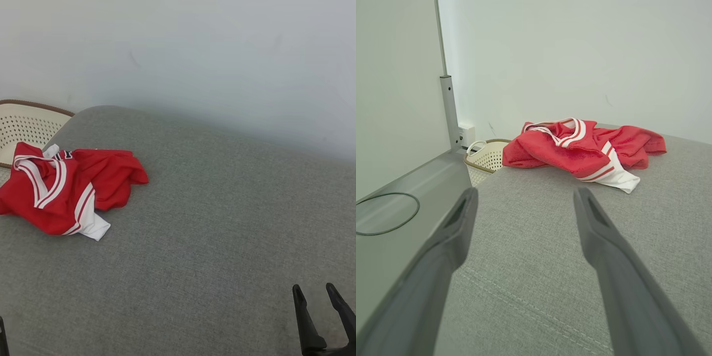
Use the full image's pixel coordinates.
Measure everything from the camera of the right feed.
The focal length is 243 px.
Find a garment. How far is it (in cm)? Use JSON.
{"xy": [586, 148], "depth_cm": 30.1}
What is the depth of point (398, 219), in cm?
80.0
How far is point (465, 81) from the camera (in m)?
0.95
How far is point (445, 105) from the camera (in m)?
0.92
